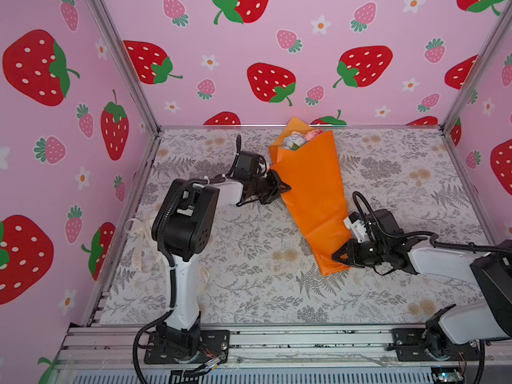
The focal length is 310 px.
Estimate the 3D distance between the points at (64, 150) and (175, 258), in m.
0.447
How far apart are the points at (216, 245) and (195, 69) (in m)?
0.605
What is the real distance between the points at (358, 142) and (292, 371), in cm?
78.1
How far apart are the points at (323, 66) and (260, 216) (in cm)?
55.9
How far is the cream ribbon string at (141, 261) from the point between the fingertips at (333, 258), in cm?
54.3
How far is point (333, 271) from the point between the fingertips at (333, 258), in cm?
3.5
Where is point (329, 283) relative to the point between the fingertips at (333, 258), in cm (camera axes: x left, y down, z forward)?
1.4, 6.0, -3.0
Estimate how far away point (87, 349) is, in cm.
76.5
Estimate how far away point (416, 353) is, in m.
0.742
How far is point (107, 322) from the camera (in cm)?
79.4
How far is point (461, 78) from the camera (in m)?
1.102
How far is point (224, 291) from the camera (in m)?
0.842
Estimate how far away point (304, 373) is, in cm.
72.2
